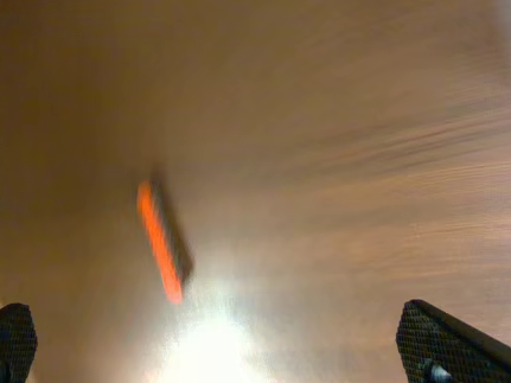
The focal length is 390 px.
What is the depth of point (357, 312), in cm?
37.3
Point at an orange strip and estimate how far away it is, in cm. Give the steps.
Location: (148, 210)
Endpoints: (141, 184), (179, 302)
Apparent size = sqrt((179 - 141)^2 + (302 - 184)^2) = 124 px
True size ≈ 14.3 cm
Distance = focal length * true size / apparent size = 390 * 14.3 / 124 = 45.0 cm
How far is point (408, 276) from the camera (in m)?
0.347
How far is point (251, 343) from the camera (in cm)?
42.4
